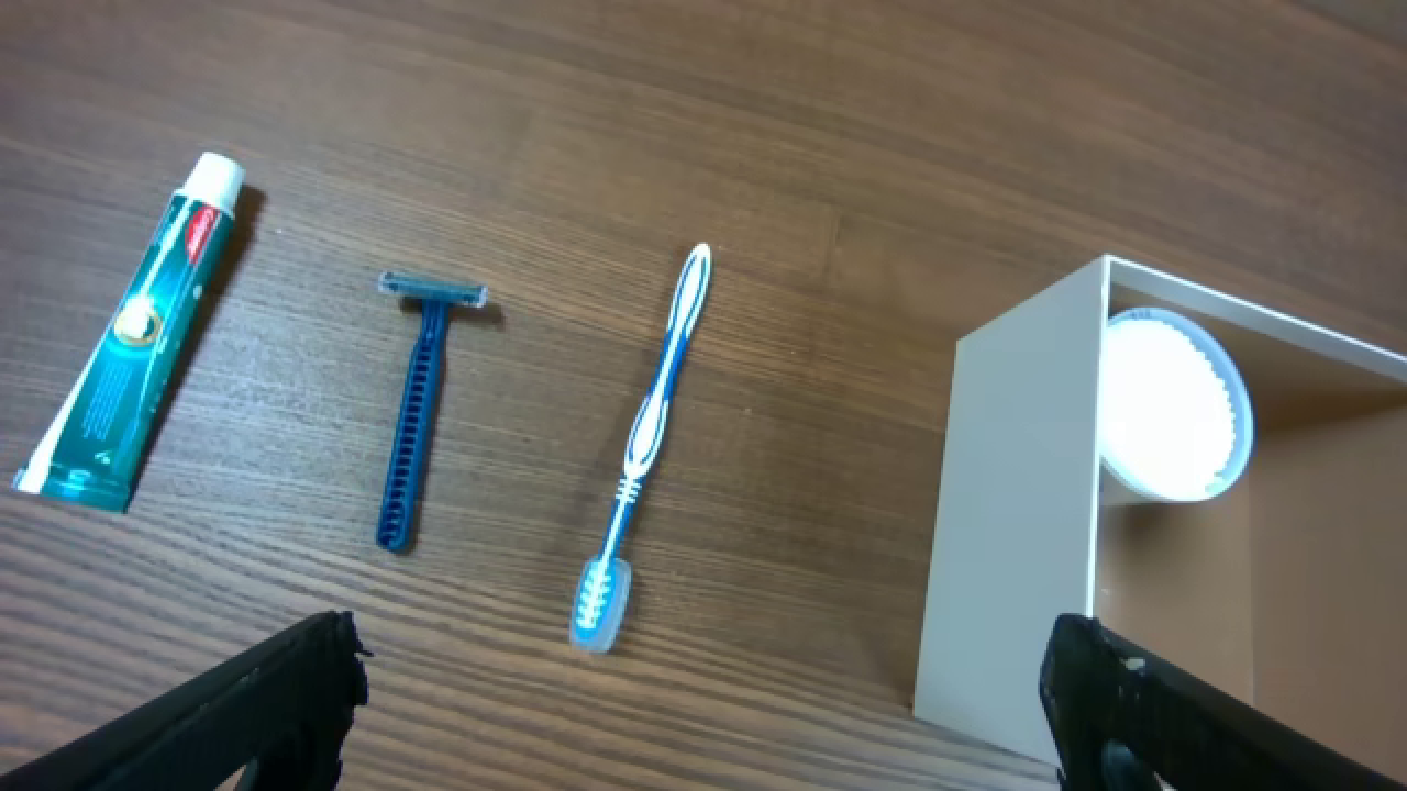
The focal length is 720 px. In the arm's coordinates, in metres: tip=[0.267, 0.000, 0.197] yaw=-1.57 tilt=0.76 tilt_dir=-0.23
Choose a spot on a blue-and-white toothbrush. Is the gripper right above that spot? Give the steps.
Blue-and-white toothbrush: at (603, 589)
Where the gripper would land: (595, 617)
Error right in the image ≈ 0.003 m
Error up in the image ≈ 0.011 m
Image right, in the arm's axes = (cos(yaw), sin(yaw)) = (cos(-1.57), sin(-1.57)) = (0.001, -1.000)
Image up, in the arm's axes = (-sin(yaw), cos(yaw)) = (1.000, 0.001)
Move = error right × image right + error up × image up = 0.003 × (0.001, -1.000) + 0.011 × (1.000, 0.001) = (0.011, -0.003) m
New position = tip + move = (0.267, 0.000) + (0.011, -0.003) = (0.278, -0.003) m
Length of the move = √(0.011² + (-0.003)²) = 0.011 m
Lined up (within 0.02 m)? 0.011 < 0.02, so yes
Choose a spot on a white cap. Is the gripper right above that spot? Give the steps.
White cap: at (216, 174)
Where the gripper would land: (595, 617)
Error right in the image ≈ -0.161 m
Error up in the image ≈ 0.170 m
Image right, in the arm's axes = (cos(yaw), sin(yaw)) = (cos(-1.57), sin(-1.57)) = (0.001, -1.000)
Image up, in the arm's axes = (-sin(yaw), cos(yaw)) = (1.000, 0.001)
Move = error right × image right + error up × image up = -0.161 × (0.001, -1.000) + 0.170 × (1.000, 0.001) = (0.170, 0.161) m
New position = tip + move = (0.267, 0.000) + (0.170, 0.161) = (0.437, 0.161) m
Length of the move = √(0.170² + 0.161²) = 0.234 m
Lined up (within 0.02 m)? 0.234 ≥ 0.02, so no
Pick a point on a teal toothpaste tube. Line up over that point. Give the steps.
Teal toothpaste tube: at (84, 460)
Where the gripper would land: (595, 617)
Error right in the image ≈ -0.189 m
Error up in the image ≈ 0.054 m
Image right, in the arm's axes = (cos(yaw), sin(yaw)) = (cos(-1.57), sin(-1.57)) = (0.001, -1.000)
Image up, in the arm's axes = (-sin(yaw), cos(yaw)) = (1.000, 0.001)
Move = error right × image right + error up × image up = -0.189 × (0.001, -1.000) + 0.054 × (1.000, 0.001) = (0.054, 0.189) m
New position = tip + move = (0.267, 0.000) + (0.054, 0.189) = (0.321, 0.189) m
Length of the move = √(0.054² + 0.189²) = 0.197 m
Already lined up (within 0.02 m)? 0.197 ≥ 0.02, so no
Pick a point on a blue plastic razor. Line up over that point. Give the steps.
Blue plastic razor: at (442, 295)
Where the gripper would land: (595, 617)
Error right in the image ≈ -0.069 m
Error up in the image ≈ 0.129 m
Image right, in the arm's axes = (cos(yaw), sin(yaw)) = (cos(-1.57), sin(-1.57)) = (0.001, -1.000)
Image up, in the arm's axes = (-sin(yaw), cos(yaw)) = (1.000, 0.001)
Move = error right × image right + error up × image up = -0.069 × (0.001, -1.000) + 0.129 × (1.000, 0.001) = (0.129, 0.069) m
New position = tip + move = (0.267, 0.000) + (0.129, 0.069) = (0.396, 0.069) m
Length of the move = √(0.129² + 0.069²) = 0.146 m
Already lined up (within 0.02 m)? 0.146 ≥ 0.02, so no
